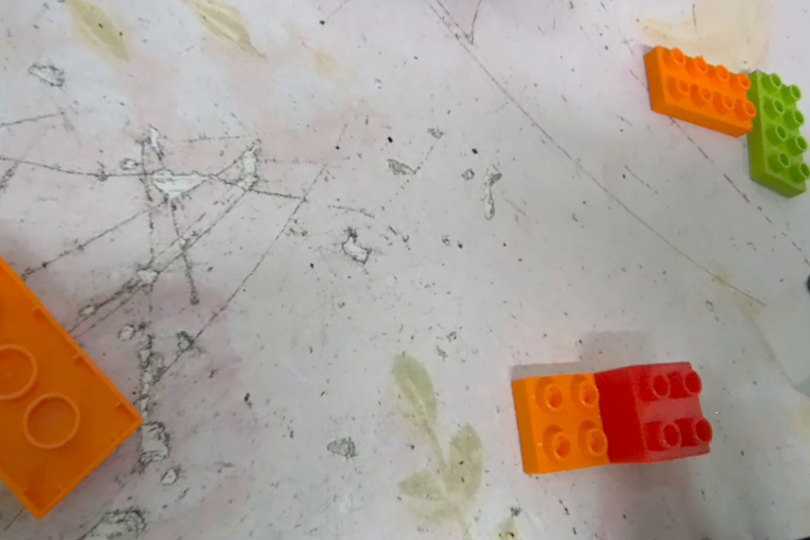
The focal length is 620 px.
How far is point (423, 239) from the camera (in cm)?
23.7
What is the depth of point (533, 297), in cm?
25.1
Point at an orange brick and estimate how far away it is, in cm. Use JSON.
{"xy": [43, 416], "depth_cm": 15.8}
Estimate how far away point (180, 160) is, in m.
0.205
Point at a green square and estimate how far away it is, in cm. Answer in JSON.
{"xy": [777, 142], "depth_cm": 33.5}
